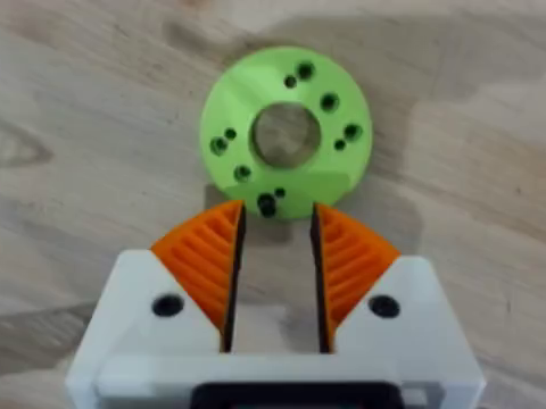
### distance camera the vegetable located at x=286, y=130
I'd say 23.9 cm.

### Identify the one closer to the camera: the surface at x=464, y=383 or the surface at x=43, y=122.
Pretty sure it's the surface at x=464, y=383.

### Camera distance of the surface at x=163, y=22?
It's about 22.6 cm away.

